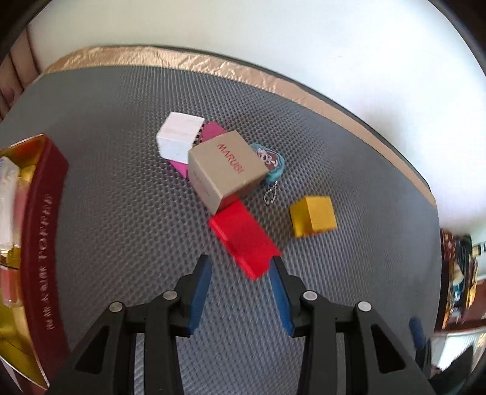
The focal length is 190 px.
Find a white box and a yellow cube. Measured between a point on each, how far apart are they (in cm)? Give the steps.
White box: pixel (179, 140), depth ≈ 13.1 cm
Yellow cube: pixel (313, 216), depth ≈ 15.0 cm
Difference in the image plane ≈ 12.3 cm
Depth difference = 15.0 - 13.1 = 1.9 cm
Distance = √(difference in the image plane² + depth difference²) = √(12.3² + 1.9²) = 12.4 cm
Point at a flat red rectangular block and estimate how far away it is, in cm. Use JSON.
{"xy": [244, 237], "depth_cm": 14.3}
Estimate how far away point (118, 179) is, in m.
0.145
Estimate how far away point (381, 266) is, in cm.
19.6
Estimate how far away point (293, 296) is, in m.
0.077
